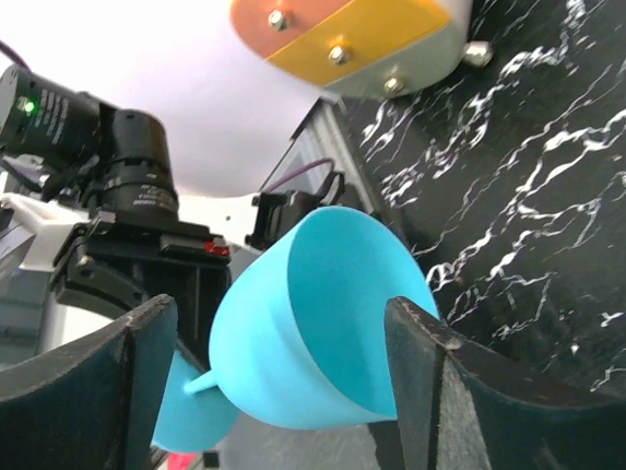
Quick one: depth of point x=551, y=145 (millimeters)? Leave out the unit.
=> 423
Give me the range from the camera to point x=465, y=121. Answer in millimeters. Leave out the unit.
=> 516
How far is point x=73, y=42 located from point x=479, y=435 (millimeters)? Leave out the unit.
=> 721
Depth estimate for point x=591, y=338, please. Answer in millimeters. Leave out the unit.
=> 356
Depth to point x=73, y=42, please. Answer in millimeters. Leave out the unit.
=> 633
Could you figure out which of point x=192, y=34 and point x=479, y=435 is farther away?
=> point x=192, y=34
Depth estimate for point x=42, y=315, please. Answer in millimeters. Leave out the unit.
=> 2326
If I drew a straight line from point x=192, y=34 to point x=591, y=338, how long would it be (millimeters)? Leave out the unit.
=> 601
